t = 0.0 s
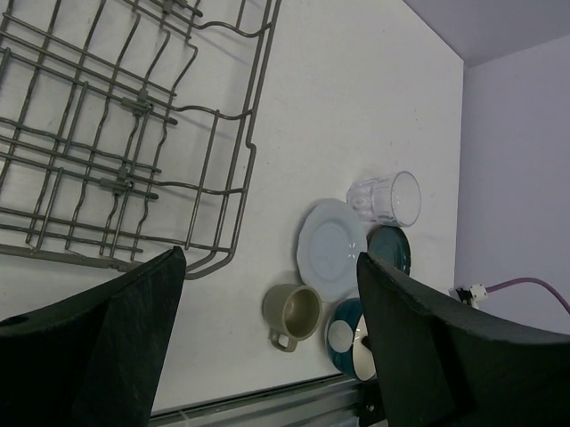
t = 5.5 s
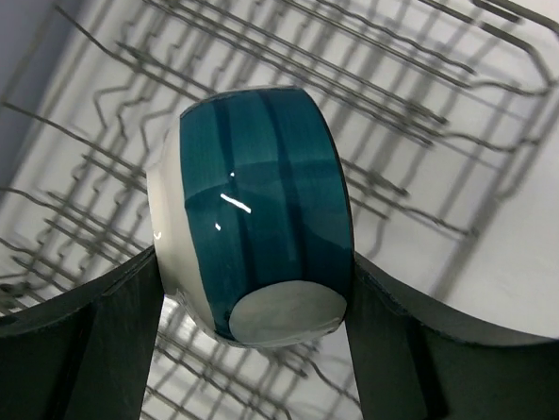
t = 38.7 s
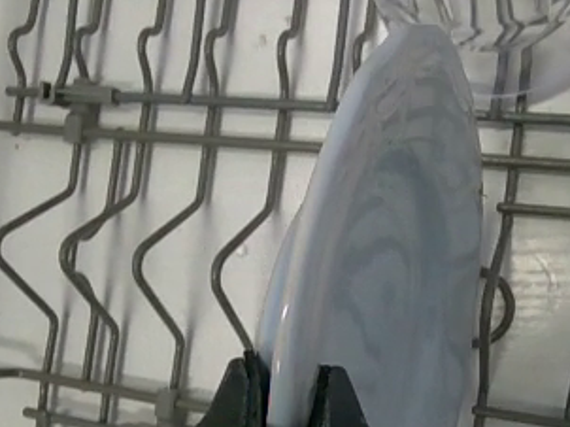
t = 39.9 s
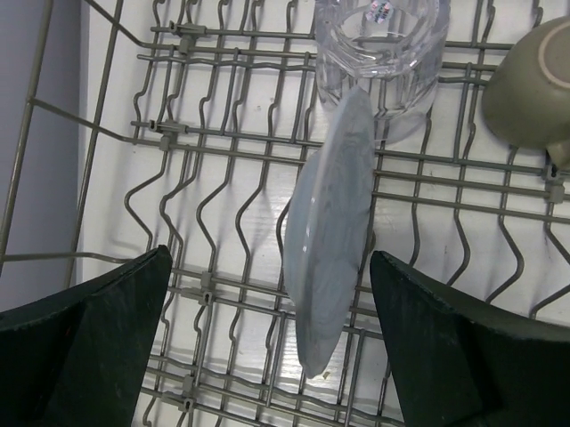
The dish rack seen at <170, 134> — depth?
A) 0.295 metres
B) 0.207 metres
A)
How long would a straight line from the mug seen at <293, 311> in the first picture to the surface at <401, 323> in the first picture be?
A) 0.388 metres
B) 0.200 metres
A)
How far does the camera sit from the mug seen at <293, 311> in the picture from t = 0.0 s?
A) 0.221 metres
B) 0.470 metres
B)
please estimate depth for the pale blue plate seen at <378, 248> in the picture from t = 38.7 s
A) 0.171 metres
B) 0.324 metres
A)
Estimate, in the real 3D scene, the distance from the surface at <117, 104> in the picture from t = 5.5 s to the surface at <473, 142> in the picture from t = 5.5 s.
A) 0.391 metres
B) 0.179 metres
A)
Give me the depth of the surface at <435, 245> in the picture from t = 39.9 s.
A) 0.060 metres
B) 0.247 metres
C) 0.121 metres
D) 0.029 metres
B)
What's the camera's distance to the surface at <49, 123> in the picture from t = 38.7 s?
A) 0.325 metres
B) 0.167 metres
A)
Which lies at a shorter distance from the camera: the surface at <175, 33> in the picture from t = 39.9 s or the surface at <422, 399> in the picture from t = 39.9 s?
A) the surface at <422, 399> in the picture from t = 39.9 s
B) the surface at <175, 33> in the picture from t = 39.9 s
A)
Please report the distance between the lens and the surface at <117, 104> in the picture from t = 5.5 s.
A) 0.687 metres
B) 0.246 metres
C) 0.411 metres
C)
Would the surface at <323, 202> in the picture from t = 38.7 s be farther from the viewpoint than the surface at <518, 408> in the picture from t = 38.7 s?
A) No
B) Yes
A)
